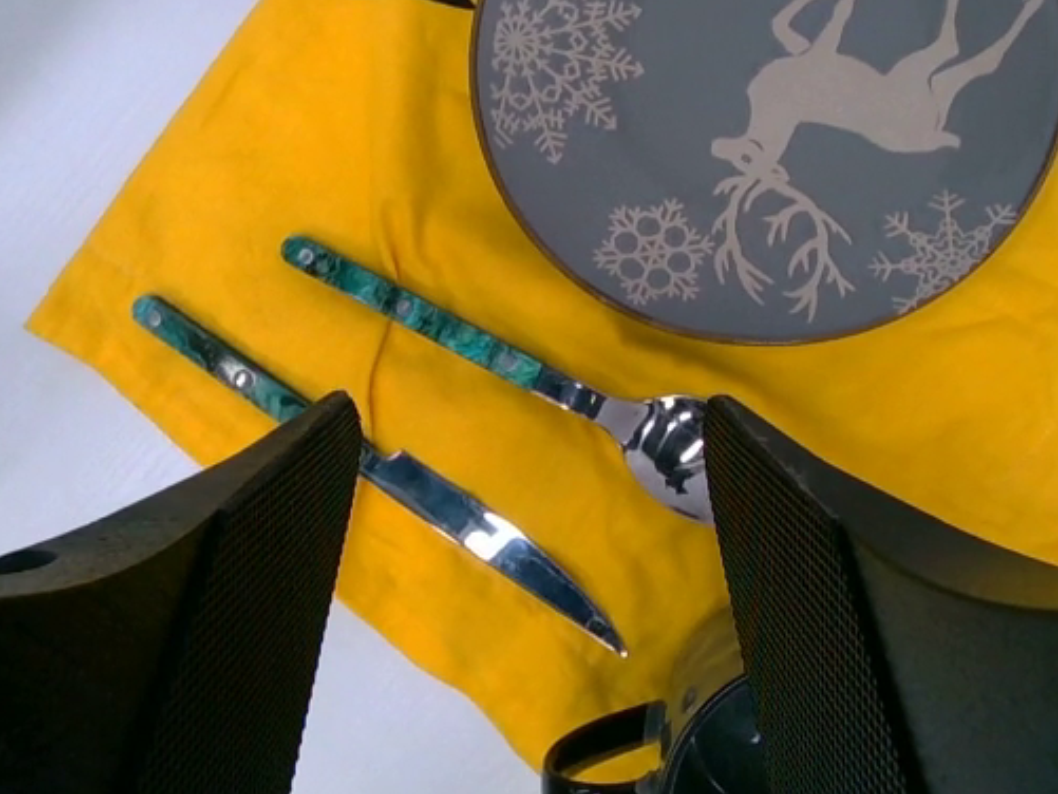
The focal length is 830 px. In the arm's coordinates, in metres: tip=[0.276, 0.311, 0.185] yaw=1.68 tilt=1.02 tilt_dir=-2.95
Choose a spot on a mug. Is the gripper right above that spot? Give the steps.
Mug: at (710, 776)
Where the gripper would land: (592, 420)
Gap right in the picture ~ 0.041 m
Gap up in the picture ~ -0.123 m
Picture right, in the arm's axes = (cos(yaw), sin(yaw)) = (cos(1.68), sin(1.68)) = (-0.109, 0.994)
Picture up, in the arm's axes = (-sin(yaw), cos(yaw)) = (-0.994, -0.109)
Move = gap right * picture right + gap up * picture up = 0.041 * (-0.109, 0.994) + (-0.123) * (-0.994, -0.109) = (0.118, 0.054) m
Target = tip + move = (0.276, 0.311) + (0.118, 0.054) = (0.394, 0.365) m
Length of the move = sqrt(0.118**2 + 0.054**2) = 0.130 m
Lined up (within 0.02 m)? 0.130 >= 0.02, so no
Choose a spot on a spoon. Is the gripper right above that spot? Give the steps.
Spoon: at (657, 433)
Where the gripper would land: (592, 420)
Gap right in the picture ~ 0.025 m
Gap up in the picture ~ -0.005 m
Picture right, in the arm's axes = (cos(yaw), sin(yaw)) = (cos(1.68), sin(1.68)) = (-0.109, 0.994)
Picture up, in the arm's axes = (-sin(yaw), cos(yaw)) = (-0.994, -0.109)
Move = gap right * picture right + gap up * picture up = 0.025 * (-0.109, 0.994) + (-0.005) * (-0.994, -0.109) = (0.002, 0.025) m
Target = tip + move = (0.276, 0.311) + (0.002, 0.025) = (0.278, 0.336) m
Length of the move = sqrt(0.002**2 + 0.025**2) = 0.025 m
Lined up (within 0.02 m)? 0.025 >= 0.02, so no
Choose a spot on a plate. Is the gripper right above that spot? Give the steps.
Plate: at (776, 53)
Where the gripper would land: (592, 420)
Gap right in the picture ~ 0.071 m
Gap up in the picture ~ 0.138 m
Picture right, in the arm's axes = (cos(yaw), sin(yaw)) = (cos(1.68), sin(1.68)) = (-0.109, 0.994)
Picture up, in the arm's axes = (-sin(yaw), cos(yaw)) = (-0.994, -0.109)
Move = gap right * picture right + gap up * picture up = 0.071 * (-0.109, 0.994) + 0.138 * (-0.994, -0.109) = (-0.145, 0.056) m
Target = tip + move = (0.276, 0.311) + (-0.145, 0.056) = (0.131, 0.367) m
Length of the move = sqrt((-0.145)**2 + 0.056**2) = 0.155 m
Lined up (within 0.02 m)? 0.155 >= 0.02, so no
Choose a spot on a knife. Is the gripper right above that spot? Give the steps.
Knife: at (433, 497)
Where the gripper would land: (592, 420)
Gap right in the picture ~ -0.060 m
Gap up in the picture ~ -0.029 m
Picture right, in the arm's axes = (cos(yaw), sin(yaw)) = (cos(1.68), sin(1.68)) = (-0.109, 0.994)
Picture up, in the arm's axes = (-sin(yaw), cos(yaw)) = (-0.994, -0.109)
Move = gap right * picture right + gap up * picture up = -0.060 * (-0.109, 0.994) + (-0.029) * (-0.994, -0.109) = (0.035, -0.056) m
Target = tip + move = (0.276, 0.311) + (0.035, -0.056) = (0.311, 0.255) m
Length of the move = sqrt(0.035**2 + (-0.056)**2) = 0.066 m
Lined up (within 0.02 m)? 0.066 >= 0.02, so no
